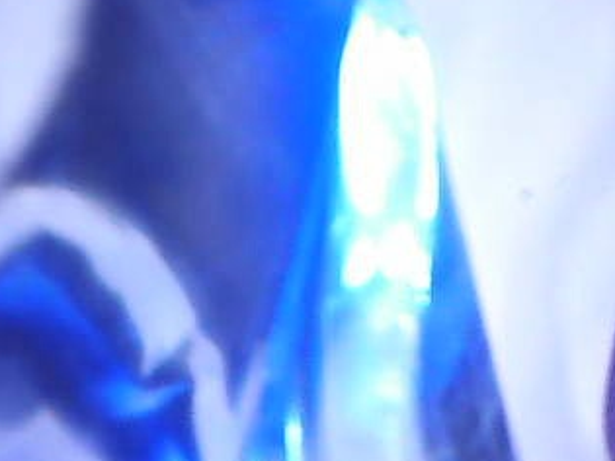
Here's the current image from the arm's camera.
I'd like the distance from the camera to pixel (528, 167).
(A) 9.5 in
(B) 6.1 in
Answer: (A)
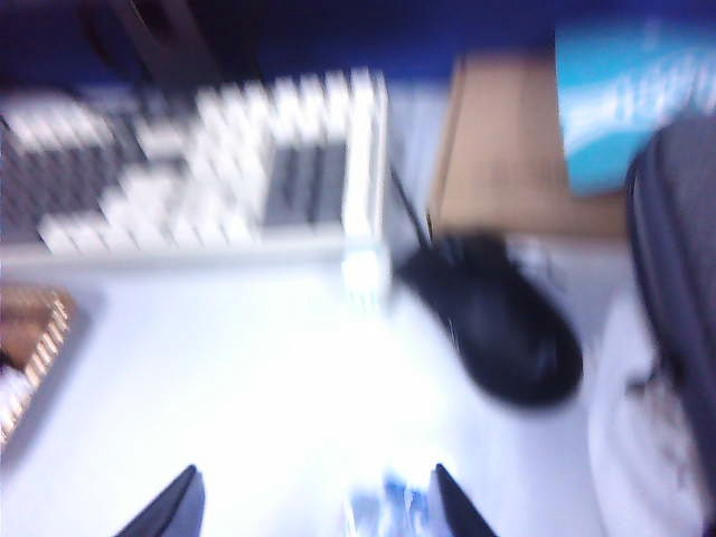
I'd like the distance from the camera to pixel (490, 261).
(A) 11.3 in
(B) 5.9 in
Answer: (A)
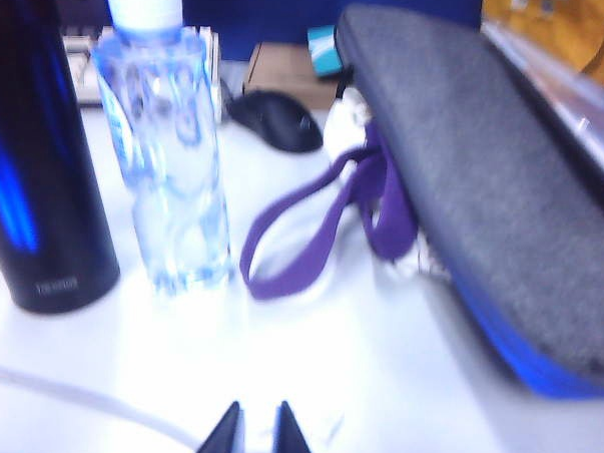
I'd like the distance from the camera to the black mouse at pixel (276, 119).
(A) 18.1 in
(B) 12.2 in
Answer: (A)
